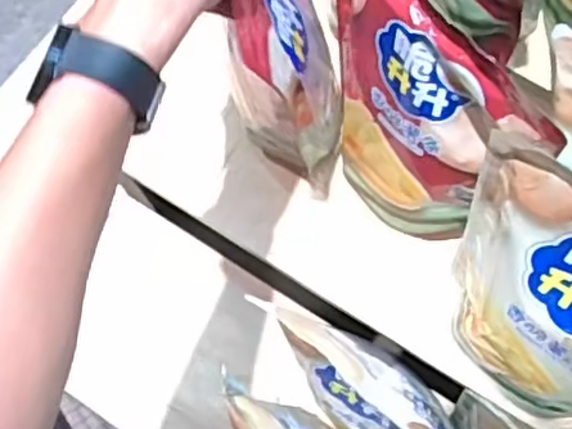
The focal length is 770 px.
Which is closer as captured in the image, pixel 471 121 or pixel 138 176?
pixel 471 121

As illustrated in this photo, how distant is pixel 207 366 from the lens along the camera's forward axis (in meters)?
0.795

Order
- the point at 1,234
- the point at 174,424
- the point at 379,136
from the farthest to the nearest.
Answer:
the point at 174,424, the point at 379,136, the point at 1,234

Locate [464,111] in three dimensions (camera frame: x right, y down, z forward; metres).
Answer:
(0.118, -0.068, 0.508)

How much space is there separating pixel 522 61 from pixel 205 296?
1.343 feet

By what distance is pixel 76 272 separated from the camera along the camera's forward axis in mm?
328

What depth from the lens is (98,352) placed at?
79.6 centimetres

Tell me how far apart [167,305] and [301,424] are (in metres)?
0.281

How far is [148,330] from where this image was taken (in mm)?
805

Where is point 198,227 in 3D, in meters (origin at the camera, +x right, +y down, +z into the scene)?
(-0.079, 0.012, 0.709)

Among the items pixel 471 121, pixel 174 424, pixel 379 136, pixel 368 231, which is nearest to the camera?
pixel 471 121

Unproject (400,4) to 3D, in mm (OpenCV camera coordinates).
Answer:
(71, -130, 479)

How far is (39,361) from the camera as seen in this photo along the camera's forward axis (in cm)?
30.4

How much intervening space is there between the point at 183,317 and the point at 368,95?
351 mm

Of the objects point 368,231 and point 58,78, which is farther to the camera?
point 368,231

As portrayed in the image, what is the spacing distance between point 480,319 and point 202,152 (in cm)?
29.9

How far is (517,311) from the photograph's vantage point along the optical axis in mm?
507

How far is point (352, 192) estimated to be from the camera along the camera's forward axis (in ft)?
2.292

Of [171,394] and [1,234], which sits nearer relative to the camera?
[1,234]

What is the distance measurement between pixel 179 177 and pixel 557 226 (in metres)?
0.372

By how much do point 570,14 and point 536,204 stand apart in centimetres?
16.2

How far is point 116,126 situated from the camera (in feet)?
1.123

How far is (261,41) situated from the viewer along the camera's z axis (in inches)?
17.22
